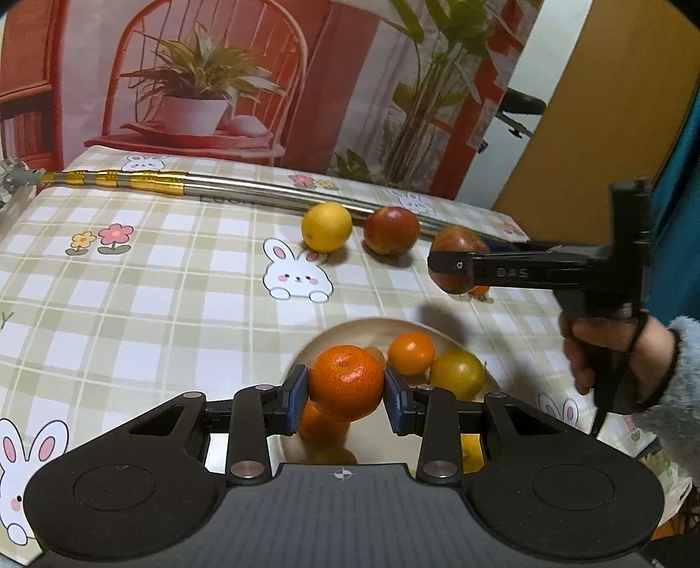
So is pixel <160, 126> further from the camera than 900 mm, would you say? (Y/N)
N.

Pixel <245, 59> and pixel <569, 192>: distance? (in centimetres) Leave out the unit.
75.6

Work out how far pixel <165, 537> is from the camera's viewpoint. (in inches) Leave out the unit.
1.5

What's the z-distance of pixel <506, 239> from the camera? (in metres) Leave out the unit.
0.592

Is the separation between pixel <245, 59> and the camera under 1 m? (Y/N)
Y.

